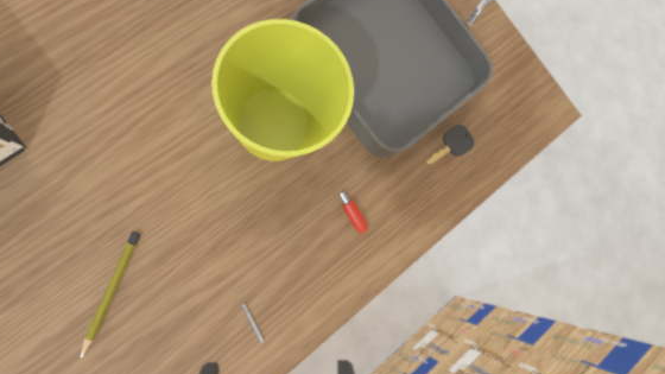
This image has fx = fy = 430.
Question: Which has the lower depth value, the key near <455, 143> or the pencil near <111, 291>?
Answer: pencil

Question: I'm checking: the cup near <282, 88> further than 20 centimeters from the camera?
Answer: yes

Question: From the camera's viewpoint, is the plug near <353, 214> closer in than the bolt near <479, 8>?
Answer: yes

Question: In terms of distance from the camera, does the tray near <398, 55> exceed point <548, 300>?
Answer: no

